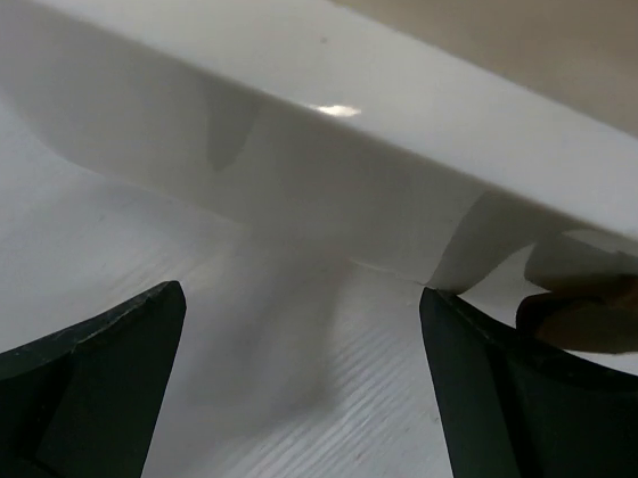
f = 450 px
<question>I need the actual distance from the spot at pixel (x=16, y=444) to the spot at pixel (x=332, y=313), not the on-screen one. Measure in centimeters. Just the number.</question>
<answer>13.7</answer>
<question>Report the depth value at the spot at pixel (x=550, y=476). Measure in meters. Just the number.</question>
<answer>0.068</answer>
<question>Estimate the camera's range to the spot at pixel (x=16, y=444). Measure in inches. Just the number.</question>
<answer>2.7</answer>
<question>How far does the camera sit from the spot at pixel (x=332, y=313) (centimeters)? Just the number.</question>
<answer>19.5</answer>
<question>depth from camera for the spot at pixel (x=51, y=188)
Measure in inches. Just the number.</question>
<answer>6.8</answer>
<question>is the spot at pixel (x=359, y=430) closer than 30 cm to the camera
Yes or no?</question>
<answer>yes</answer>
